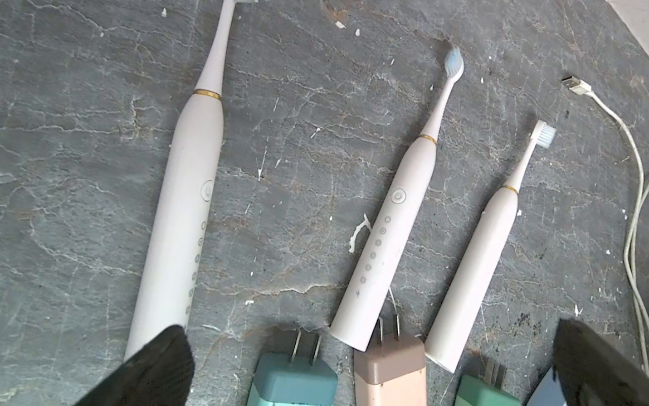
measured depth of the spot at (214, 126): 20.5 cm.
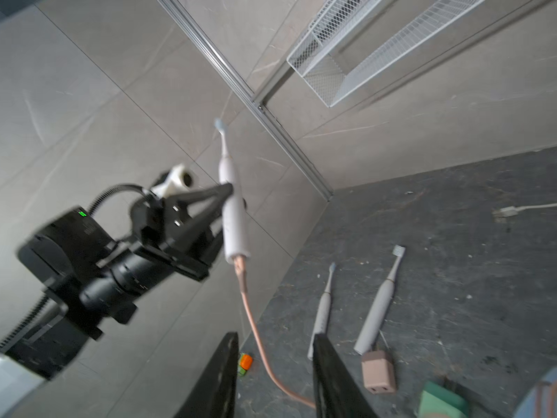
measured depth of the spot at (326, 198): 93.7 cm.
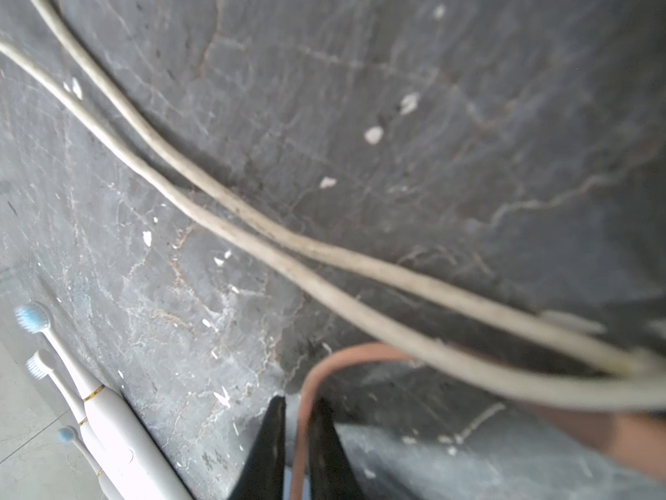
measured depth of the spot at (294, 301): 7.9 cm.
